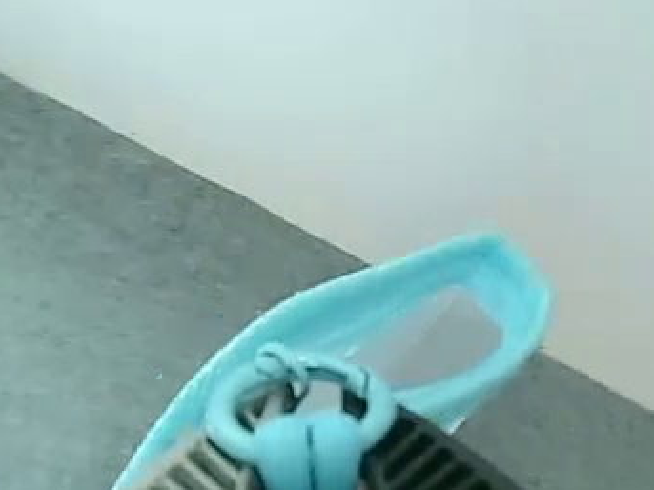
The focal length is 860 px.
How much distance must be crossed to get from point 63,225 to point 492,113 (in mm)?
230

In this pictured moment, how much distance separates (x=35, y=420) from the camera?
39.7 cm

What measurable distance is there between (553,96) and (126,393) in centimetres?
25.5

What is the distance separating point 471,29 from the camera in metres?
0.42

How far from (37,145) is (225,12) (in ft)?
0.41

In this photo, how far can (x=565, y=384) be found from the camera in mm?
485

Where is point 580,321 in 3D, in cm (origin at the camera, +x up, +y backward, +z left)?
(-4.7, -51.7, -15.6)

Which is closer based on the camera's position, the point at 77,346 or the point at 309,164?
the point at 77,346

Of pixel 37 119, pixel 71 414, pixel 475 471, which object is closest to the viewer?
pixel 475 471

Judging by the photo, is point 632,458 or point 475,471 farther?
point 632,458

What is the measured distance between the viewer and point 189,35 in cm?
49.3

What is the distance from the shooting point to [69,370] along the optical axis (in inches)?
16.34

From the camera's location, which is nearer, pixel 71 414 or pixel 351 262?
pixel 71 414

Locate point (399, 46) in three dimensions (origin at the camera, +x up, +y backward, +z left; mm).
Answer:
(102, -447, -38)

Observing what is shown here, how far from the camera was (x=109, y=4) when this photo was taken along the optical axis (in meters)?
0.50

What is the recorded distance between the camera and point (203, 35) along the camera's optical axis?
0.49 metres

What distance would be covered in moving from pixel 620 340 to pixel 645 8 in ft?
0.70

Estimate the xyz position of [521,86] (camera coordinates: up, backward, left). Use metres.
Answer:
(0.080, -0.434, -0.099)

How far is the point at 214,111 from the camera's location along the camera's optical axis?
0.52m

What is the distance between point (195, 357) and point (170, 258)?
0.06 metres

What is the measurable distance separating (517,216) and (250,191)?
0.17m

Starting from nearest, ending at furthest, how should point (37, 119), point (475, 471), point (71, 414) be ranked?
point (475, 471) → point (71, 414) → point (37, 119)

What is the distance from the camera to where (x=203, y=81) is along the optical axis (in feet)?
1.67
